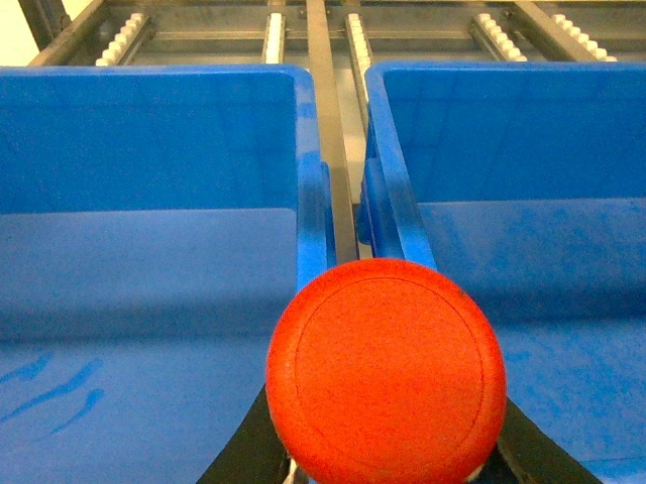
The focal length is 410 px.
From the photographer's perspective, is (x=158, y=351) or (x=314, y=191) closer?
(x=314, y=191)

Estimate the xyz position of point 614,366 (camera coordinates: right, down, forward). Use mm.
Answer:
(236, 94, 345)

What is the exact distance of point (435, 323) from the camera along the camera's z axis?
64 millimetres

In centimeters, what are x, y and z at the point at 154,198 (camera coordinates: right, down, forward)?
(-18.4, -5.9, 42.3)

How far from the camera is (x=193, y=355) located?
1.111 ft

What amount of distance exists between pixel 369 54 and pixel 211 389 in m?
0.675

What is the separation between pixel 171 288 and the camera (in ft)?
1.246

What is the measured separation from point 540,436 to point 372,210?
22.0 centimetres

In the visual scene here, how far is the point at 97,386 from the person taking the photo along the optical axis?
32.0 centimetres

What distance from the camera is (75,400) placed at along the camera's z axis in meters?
0.312

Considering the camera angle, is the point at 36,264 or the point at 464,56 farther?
the point at 464,56

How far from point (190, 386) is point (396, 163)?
230mm

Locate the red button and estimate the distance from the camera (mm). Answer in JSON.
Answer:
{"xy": [386, 372], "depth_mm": 62}

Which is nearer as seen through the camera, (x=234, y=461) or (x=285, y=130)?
(x=234, y=461)

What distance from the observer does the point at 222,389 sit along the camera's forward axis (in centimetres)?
32.1

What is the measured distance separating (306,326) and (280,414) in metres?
0.014

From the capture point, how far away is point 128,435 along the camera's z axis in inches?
11.72

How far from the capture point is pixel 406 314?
2.54 inches
